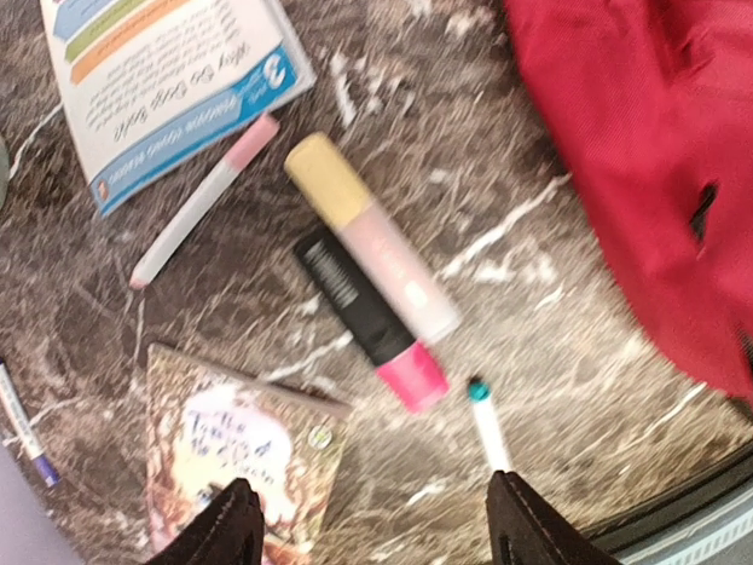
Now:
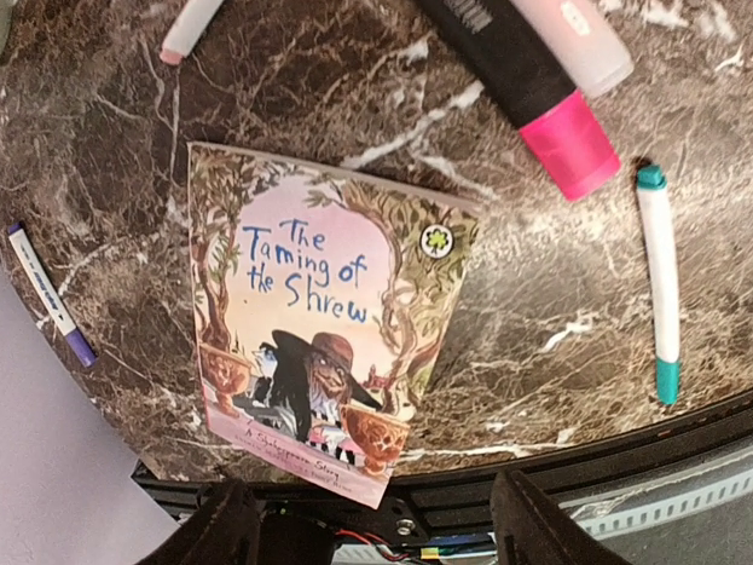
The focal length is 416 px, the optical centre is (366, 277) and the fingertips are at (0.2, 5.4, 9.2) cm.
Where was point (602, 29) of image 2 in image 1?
[435, 299]
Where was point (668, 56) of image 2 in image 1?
[496, 302]
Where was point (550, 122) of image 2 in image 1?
[397, 364]
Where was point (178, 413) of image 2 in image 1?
[127, 533]
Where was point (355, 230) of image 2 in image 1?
[266, 425]
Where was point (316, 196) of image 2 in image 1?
[239, 399]
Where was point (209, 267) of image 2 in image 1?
[162, 434]
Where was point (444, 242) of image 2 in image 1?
[325, 437]
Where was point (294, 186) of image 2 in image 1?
[225, 390]
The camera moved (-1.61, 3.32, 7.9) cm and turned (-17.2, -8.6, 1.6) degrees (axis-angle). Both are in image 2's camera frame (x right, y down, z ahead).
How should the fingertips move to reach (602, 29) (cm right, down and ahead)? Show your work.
Same point in image 1: (435, 299)
Lens distortion: too large to triangulate
Depth by eye: about 10.5 cm
Right of the camera: about 7.8 cm
Down from the camera: about -8.2 cm
Offset = (right, down, depth) - fingertips = (7.8, -8.2, 10.5) - (0.2, 5.4, 9.2) = (7.6, -13.6, 1.3) cm
Between the fingers? no
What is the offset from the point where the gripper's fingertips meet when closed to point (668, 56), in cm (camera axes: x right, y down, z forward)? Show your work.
Same point in image 1: (496, 302)
Lens distortion: too large to triangulate
Depth by eye: about 11.1 cm
Right of the camera: about 11.3 cm
Down from the camera: about -8.3 cm
Offset = (right, down, depth) - fingertips = (11.3, -8.3, 11.1) - (0.2, 5.4, 9.2) = (11.1, -13.7, 1.9) cm
Between the fingers? no
